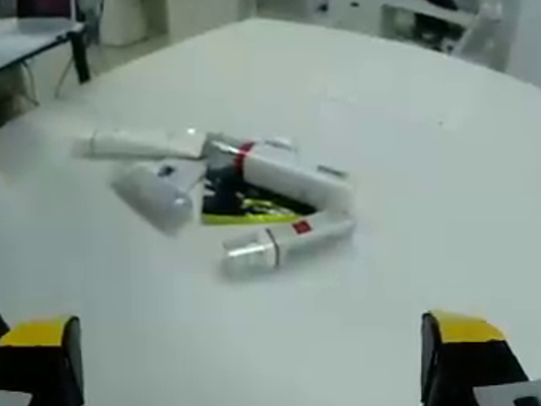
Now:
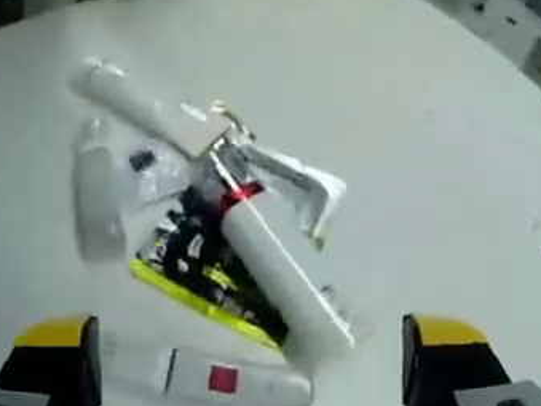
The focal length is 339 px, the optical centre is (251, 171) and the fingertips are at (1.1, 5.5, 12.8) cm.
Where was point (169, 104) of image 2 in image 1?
[163, 136]
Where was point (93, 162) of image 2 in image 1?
[141, 176]
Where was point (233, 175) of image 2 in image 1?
[232, 145]
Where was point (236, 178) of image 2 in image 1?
[235, 146]
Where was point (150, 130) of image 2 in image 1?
[156, 156]
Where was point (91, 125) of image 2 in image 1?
[118, 165]
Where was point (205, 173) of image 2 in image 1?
[211, 160]
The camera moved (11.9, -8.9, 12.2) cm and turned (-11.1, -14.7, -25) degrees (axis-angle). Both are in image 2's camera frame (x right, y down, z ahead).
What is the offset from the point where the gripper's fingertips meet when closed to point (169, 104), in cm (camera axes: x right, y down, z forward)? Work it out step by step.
In image 1: (163, 136)
Lens distortion: small
Corrected for the turn = (163, 136) rotated by (11.1, 14.7, 25) degrees = (285, 55)
Parallax in x = 285 - 169 = 116 px
Pixels from centre = 285 - 251 = 34 px
Depth = (focal length × move right - pixels from centre × move ahead) / parallax = (339 × 11.9 - 34 × 12.2) / 116 = (4034.1 - 414.8) / 116 = 3619.3 / 116 = 31.2 cm
Right of the camera ≈ -7.8 cm
Down from the camera ≈ -6.3 cm
Offset = (right, down, depth) - fingertips = (-7.8, -6.3, 31.2) - (1.1, 5.5, 12.8) = (-8.9, -11.8, 18.4) cm
Would closing now pinch that exact spot? no
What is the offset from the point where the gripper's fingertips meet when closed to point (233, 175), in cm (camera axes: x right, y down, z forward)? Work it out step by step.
In image 1: (232, 145)
Lens distortion: small
Corrected for the turn = (232, 145) rotated by (11.1, 14.7, 25) degrees = (347, 91)
Parallax in x = 347 - 233 = 114 px
Pixels from centre = 347 - 251 = 96 px
Depth = (focal length × move right - pixels from centre × move ahead) / parallax = (339 × 11.9 - 96 × 12.2) / 114 = (4034.1 - 1171.2) / 114 = 2862.9 / 114 = 25.1 cm
Right of the camera = (x - centre x) × depth / focal length = (233 - 251) × 25.1 / 339 = -1.3 cm
Down from the camera = (y - centre y) × depth / focal length = (175 - 171) × 25.1 / 339 = 0.3 cm
Offset = (right, down, depth) - fingertips = (-1.3, 0.3, 25.1) - (1.1, 5.5, 12.8) = (-2.4, -5.2, 12.3) cm
Would closing now pinch that exact spot? no
